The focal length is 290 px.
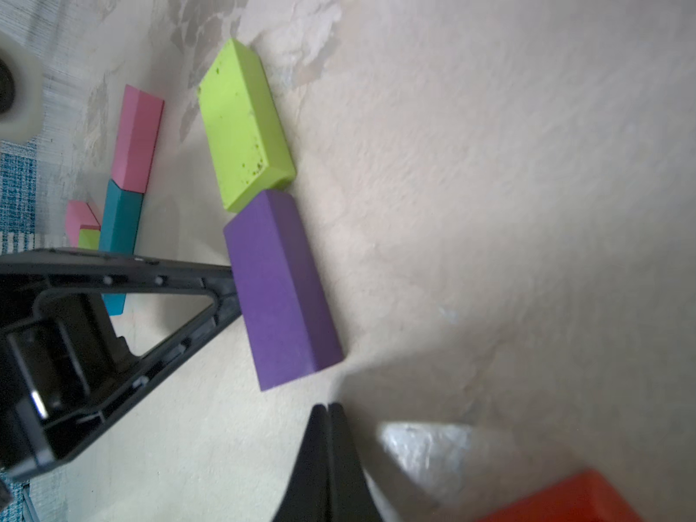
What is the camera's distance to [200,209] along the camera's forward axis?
0.507 feet

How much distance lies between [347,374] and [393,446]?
2.3 centimetres

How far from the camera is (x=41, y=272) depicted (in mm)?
87

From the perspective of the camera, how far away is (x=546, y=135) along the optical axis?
69 mm

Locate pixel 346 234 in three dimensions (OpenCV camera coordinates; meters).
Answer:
(-0.001, -0.008, 0.099)

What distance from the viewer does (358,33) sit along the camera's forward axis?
9.8 centimetres

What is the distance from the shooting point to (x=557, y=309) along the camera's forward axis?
67mm

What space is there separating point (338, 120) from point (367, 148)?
17mm

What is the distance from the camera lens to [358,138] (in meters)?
0.10

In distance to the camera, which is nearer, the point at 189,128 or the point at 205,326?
the point at 205,326

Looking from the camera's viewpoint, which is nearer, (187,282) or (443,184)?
(443,184)

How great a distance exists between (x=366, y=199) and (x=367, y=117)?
2.5 cm

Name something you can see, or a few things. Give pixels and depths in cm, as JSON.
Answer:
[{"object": "lime green block", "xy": [245, 126], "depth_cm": 10.8}, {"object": "small lime block", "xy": [89, 239], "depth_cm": 23.7}, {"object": "purple block", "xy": [282, 289], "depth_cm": 9.5}, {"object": "small pink block", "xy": [78, 215], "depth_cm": 25.6}, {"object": "teal block", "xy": [121, 226], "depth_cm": 19.5}]

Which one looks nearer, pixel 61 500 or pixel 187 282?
pixel 187 282

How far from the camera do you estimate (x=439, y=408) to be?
8.0cm

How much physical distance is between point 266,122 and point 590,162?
98 millimetres

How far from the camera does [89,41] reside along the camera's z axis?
299 millimetres

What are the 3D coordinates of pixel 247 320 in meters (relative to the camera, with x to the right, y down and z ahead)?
(-0.037, 0.020, 0.105)
